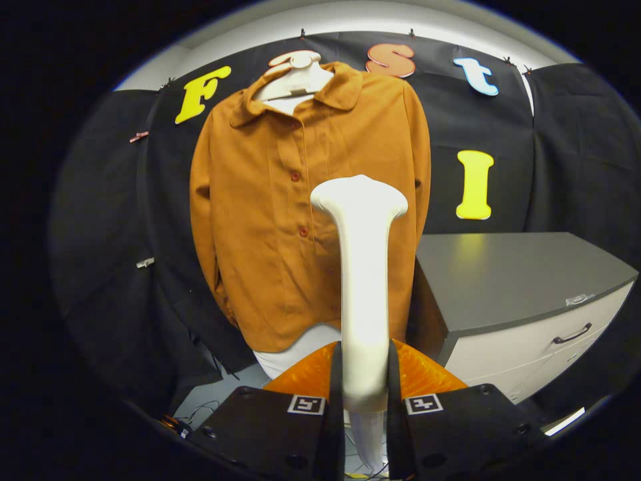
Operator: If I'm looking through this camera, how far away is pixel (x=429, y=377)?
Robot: It's about 76 mm away.
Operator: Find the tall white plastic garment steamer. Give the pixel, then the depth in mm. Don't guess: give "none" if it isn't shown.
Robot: (x=360, y=280), 127 mm
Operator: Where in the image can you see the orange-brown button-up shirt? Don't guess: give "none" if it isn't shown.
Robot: (x=269, y=214)
